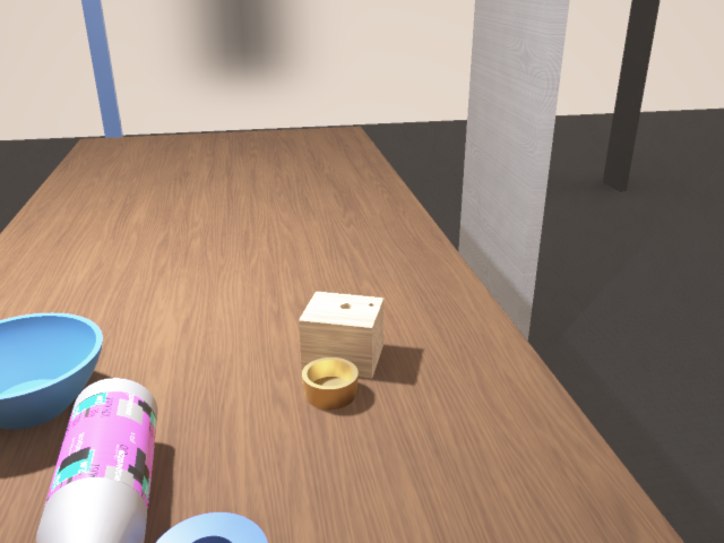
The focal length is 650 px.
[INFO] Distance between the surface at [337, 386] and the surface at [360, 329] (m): 0.052
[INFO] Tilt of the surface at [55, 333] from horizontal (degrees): 64
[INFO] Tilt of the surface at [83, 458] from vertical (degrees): 80
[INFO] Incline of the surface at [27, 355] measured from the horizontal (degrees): 54
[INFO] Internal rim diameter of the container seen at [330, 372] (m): 0.037
